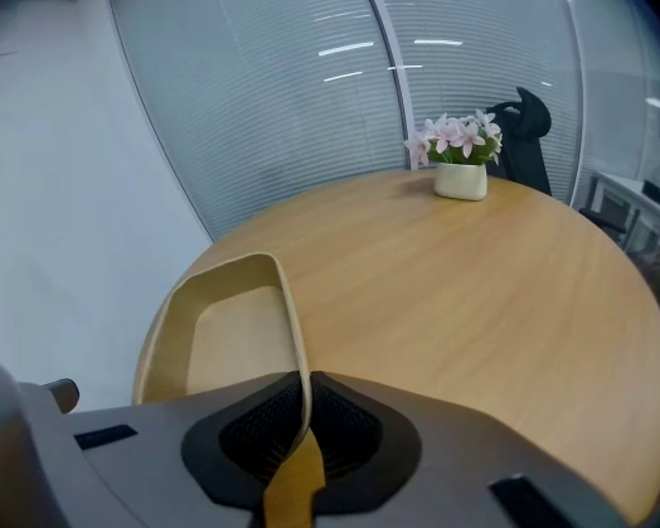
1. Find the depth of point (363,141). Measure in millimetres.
656 millimetres
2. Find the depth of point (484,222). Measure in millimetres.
278 millimetres
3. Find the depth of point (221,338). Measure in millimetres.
140 millimetres
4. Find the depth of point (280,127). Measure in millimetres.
624 millimetres
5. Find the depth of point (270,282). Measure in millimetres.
170 millimetres
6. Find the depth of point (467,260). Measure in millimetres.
220 millimetres
